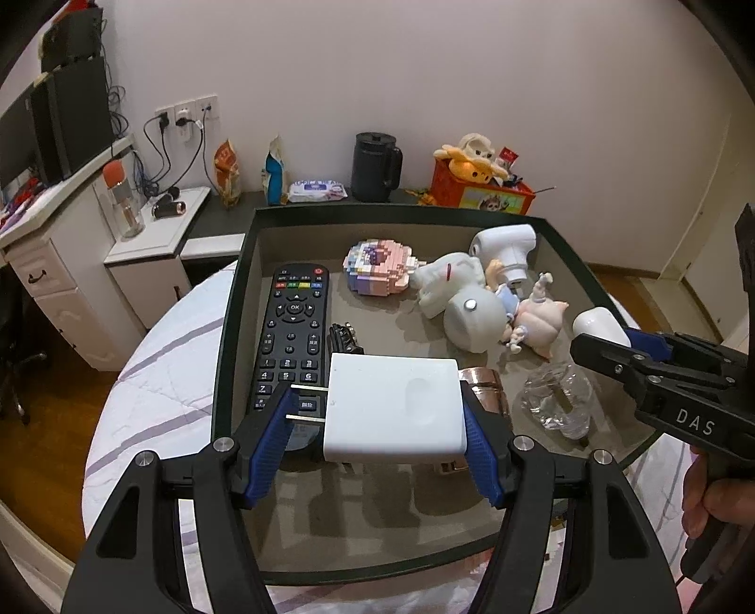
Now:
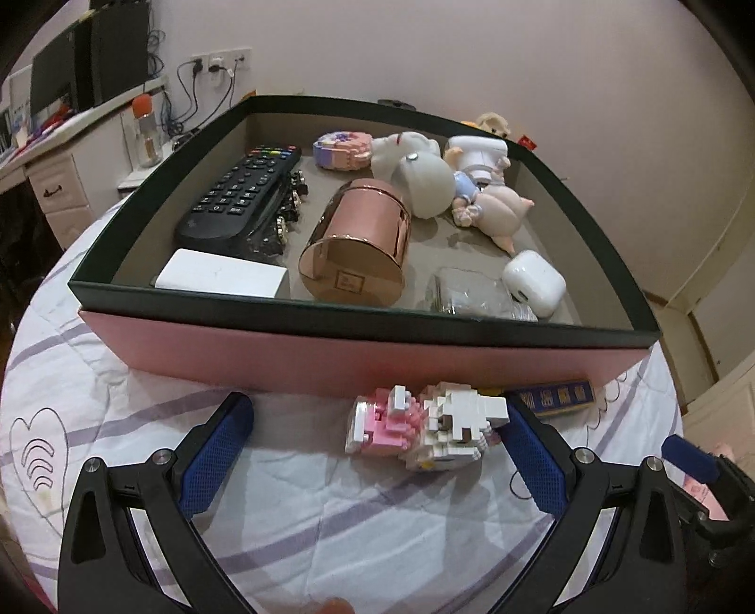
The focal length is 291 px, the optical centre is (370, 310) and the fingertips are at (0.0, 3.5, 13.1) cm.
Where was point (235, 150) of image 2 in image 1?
[257, 284]
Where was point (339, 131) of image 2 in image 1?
[365, 240]
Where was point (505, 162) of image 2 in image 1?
[531, 248]
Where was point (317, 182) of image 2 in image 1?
[357, 317]
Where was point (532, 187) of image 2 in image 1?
[550, 257]
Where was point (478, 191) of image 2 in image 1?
[517, 301]
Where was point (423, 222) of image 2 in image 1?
[477, 355]
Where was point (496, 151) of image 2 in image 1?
[525, 243]
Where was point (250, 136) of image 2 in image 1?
[265, 254]
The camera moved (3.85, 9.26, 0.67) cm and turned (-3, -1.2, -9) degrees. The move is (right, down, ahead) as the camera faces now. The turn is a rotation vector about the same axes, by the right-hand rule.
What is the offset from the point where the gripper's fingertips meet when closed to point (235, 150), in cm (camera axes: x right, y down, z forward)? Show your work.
Same point in image 1: (257, 284)
Lens distortion: too large to triangulate
Depth ≈ 19.7 cm
Right of the camera ≈ -11.3 cm
Down from the camera ≈ -13.3 cm
From the fingertips = (right, down, depth) - fingertips = (-11.3, -13.3, 19.7) - (0.0, 3.5, 13.1) = (-11.3, -16.8, 6.6) cm
If I closed now, would that point be between the fingertips? no
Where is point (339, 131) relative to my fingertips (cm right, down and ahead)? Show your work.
Same point in image 1: (365, 240)
Lens distortion: too large to triangulate
Depth ≈ 22.8 cm
Right of the camera ≈ -2.8 cm
Down from the camera ≈ -16.3 cm
From the fingertips = (right, down, depth) - fingertips = (-2.8, -16.3, 22.8) - (0.0, 3.5, 13.1) = (-2.8, -19.8, 9.7) cm
If I closed now, would that point be between the fingertips? no
